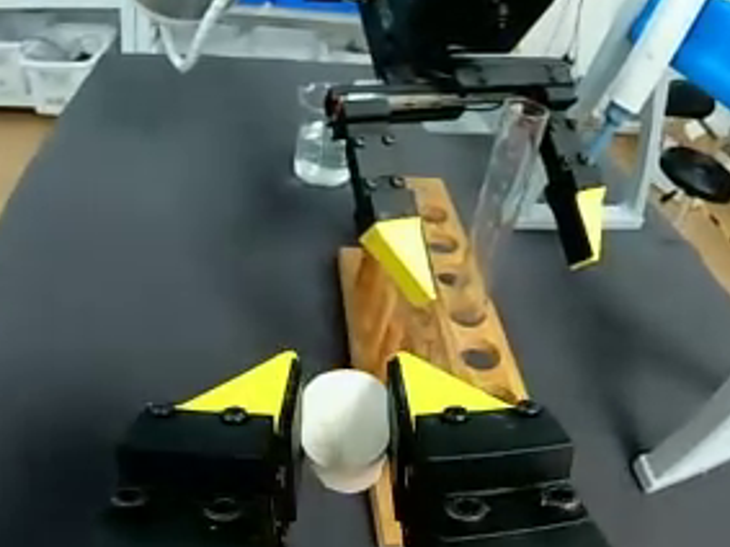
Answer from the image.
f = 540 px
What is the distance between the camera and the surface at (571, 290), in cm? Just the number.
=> 45.5
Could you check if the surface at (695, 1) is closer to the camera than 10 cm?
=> No
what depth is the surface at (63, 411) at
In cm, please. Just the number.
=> 29.5
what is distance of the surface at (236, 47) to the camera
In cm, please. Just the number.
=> 200.4
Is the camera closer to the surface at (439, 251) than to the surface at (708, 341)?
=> Yes
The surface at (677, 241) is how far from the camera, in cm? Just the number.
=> 53.6
